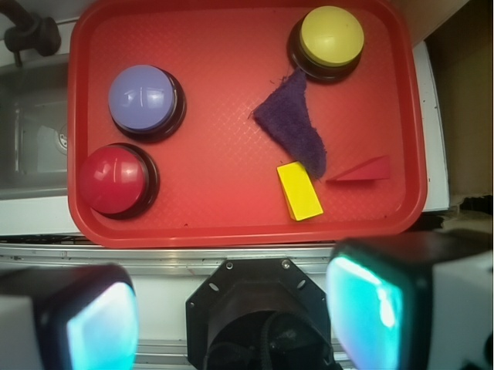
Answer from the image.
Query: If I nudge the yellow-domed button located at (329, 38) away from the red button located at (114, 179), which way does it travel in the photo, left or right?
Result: right
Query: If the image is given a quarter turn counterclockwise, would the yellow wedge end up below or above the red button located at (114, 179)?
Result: above
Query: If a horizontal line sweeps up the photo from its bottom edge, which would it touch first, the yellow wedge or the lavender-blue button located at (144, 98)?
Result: the yellow wedge
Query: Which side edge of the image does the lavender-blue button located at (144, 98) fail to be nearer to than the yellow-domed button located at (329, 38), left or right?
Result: right
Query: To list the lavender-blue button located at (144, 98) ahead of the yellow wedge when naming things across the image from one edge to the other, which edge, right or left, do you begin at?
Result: left
